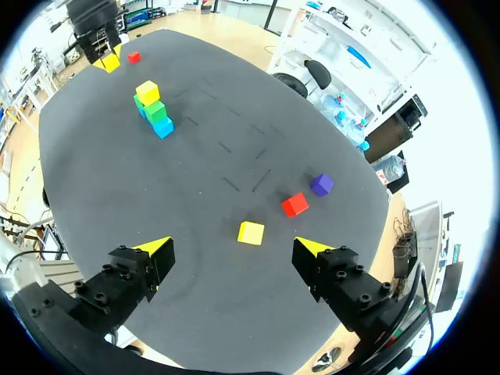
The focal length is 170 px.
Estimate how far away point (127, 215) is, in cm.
22.8
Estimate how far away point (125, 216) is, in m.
0.226
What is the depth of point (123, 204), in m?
0.231
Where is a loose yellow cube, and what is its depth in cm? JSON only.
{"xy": [250, 231], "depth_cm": 23.2}
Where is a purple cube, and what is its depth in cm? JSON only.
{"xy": [320, 185], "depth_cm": 28.4}
